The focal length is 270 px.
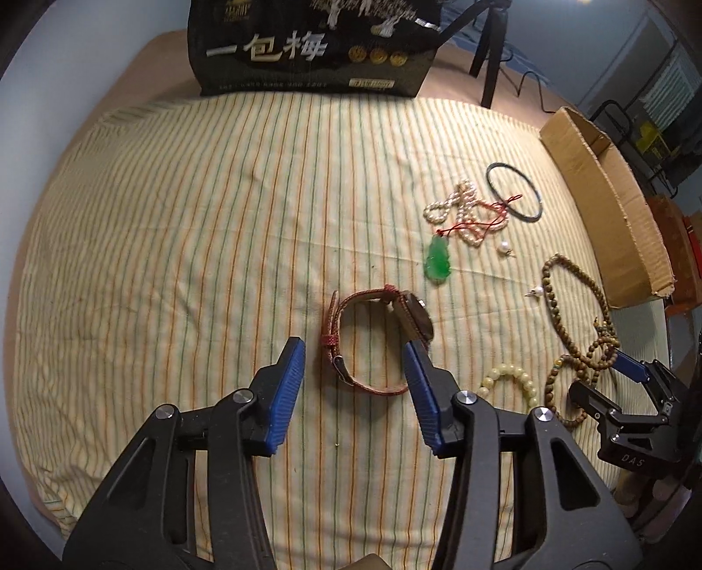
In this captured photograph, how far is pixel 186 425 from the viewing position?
0.209 feet

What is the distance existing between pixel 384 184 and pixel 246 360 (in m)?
0.148

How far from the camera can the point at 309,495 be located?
0.113 m

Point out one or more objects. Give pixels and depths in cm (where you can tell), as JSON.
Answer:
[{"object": "black printed bag", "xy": [312, 48], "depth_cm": 17.6}, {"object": "striped cloth", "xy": [176, 263], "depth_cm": 14.3}, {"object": "dark bangle", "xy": [513, 193]}, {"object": "red strap", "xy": [373, 338], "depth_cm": 14.9}, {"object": "pearl strand", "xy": [465, 211]}]

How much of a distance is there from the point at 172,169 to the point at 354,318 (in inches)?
6.92

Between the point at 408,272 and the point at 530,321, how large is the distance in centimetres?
10.4

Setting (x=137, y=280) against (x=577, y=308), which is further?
(x=577, y=308)

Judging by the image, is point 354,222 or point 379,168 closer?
point 354,222

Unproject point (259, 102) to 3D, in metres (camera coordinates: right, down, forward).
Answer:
(-0.084, -0.159, 0.199)

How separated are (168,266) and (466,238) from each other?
20.1 cm

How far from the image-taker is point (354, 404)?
0.444 feet

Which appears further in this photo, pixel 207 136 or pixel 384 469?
pixel 207 136

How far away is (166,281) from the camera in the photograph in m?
0.138

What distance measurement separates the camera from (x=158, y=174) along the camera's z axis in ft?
0.525

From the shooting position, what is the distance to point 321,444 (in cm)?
12.5

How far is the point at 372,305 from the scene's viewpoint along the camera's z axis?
155mm

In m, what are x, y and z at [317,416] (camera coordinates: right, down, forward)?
(-0.018, 0.074, 0.130)

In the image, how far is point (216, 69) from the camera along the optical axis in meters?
0.171
